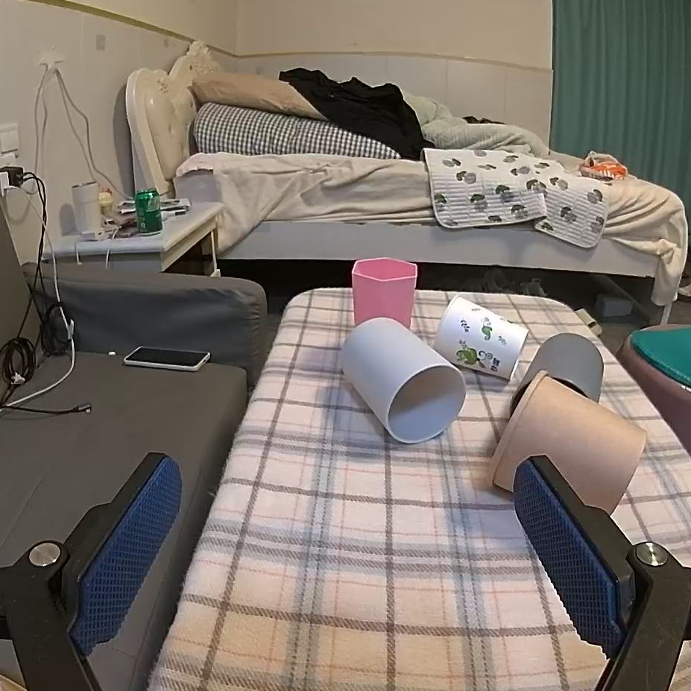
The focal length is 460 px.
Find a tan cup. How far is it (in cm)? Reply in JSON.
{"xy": [567, 446], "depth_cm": 24.9}
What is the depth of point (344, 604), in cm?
22.4
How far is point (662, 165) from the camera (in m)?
2.676
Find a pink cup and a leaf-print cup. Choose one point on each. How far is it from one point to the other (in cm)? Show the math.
Pink cup: at (382, 289), depth ≈ 42.0 cm
Leaf-print cup: at (478, 338), depth ≈ 41.7 cm
Gap in the image plane ≈ 10.1 cm
Depth gap = 42.0 - 41.7 = 0.3 cm
Distance = sqrt(gap in the image plane^2 + depth gap^2) = sqrt(10.1^2 + 0.3^2) = 10.1 cm
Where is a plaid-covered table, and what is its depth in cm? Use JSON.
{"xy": [363, 554], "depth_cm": 25.7}
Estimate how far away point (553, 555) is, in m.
0.084
